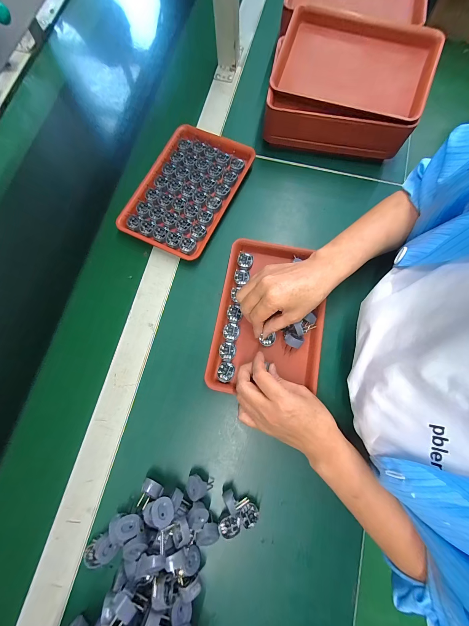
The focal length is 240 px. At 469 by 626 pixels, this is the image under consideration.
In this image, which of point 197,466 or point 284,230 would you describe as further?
point 284,230

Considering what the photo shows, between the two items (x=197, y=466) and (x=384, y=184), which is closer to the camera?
(x=197, y=466)

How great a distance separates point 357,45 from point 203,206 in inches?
14.63

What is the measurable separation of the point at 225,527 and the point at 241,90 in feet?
2.621

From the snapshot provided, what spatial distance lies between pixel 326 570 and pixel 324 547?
2.5 cm

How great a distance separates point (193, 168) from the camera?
438 millimetres

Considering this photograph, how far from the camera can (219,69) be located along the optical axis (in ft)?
1.664

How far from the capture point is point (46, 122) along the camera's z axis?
717 millimetres

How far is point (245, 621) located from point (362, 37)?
0.860m

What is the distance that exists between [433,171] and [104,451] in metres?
0.561

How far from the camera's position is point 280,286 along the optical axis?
297mm

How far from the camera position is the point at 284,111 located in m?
0.387

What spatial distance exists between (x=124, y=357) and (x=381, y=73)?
62.5 cm

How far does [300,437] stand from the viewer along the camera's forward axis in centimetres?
28.8

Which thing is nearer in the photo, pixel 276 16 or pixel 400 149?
pixel 400 149

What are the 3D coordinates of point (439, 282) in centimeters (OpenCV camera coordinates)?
(18.7, -2.8, 22.4)

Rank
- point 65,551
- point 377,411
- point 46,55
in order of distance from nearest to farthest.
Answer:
point 377,411, point 65,551, point 46,55

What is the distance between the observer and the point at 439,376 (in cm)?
20.9

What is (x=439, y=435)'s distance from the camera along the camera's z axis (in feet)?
0.673

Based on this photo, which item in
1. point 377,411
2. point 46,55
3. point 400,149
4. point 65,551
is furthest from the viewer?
point 46,55

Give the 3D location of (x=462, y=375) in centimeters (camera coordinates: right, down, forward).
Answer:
(18.2, 5.0, 19.5)

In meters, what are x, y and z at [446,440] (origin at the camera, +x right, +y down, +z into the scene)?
(0.174, 0.105, 0.201)

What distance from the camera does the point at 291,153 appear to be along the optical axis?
448 millimetres
